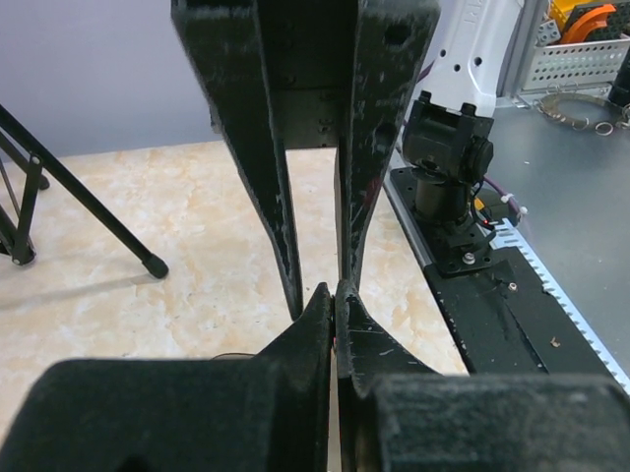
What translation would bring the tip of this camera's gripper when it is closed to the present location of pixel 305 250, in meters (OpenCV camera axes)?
(-0.018, -0.003, 0.343)

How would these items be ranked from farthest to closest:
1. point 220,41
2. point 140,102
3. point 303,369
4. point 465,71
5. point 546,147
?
point 140,102
point 546,147
point 465,71
point 220,41
point 303,369

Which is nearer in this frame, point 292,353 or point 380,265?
point 292,353

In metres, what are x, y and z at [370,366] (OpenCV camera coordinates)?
(0.010, 0.024, 0.078)

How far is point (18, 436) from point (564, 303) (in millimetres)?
473

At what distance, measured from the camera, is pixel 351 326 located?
10.2 cm

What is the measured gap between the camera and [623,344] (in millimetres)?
380

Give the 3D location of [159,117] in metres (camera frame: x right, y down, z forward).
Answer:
(-0.254, -0.195, 0.710)

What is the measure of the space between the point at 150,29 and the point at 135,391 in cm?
70.2

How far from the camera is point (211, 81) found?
11.9 cm

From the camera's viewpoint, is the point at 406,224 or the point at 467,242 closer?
the point at 467,242

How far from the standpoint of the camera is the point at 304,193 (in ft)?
1.872

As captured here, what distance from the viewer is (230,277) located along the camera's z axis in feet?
1.526

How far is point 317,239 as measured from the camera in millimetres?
504

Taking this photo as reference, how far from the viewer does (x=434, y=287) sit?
44.2 centimetres

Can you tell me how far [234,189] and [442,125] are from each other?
295 mm

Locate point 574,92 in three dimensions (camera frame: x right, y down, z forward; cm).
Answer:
(47.6, -26.3, 75.2)

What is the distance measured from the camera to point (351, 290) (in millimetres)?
136

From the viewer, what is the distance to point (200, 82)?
0.120 metres

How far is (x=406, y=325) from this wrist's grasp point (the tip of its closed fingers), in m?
0.282

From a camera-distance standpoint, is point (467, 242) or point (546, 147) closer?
point (467, 242)

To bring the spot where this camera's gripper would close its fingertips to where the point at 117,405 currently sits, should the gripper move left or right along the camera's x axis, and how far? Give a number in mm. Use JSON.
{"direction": "left", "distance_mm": 23}

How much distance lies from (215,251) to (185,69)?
0.335 metres

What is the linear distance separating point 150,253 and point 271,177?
0.353 m

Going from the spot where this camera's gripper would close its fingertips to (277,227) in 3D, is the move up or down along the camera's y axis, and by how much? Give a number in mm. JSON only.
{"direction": "up", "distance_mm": 22}

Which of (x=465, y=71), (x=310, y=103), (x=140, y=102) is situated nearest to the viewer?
(x=310, y=103)

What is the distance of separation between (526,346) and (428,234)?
161 mm
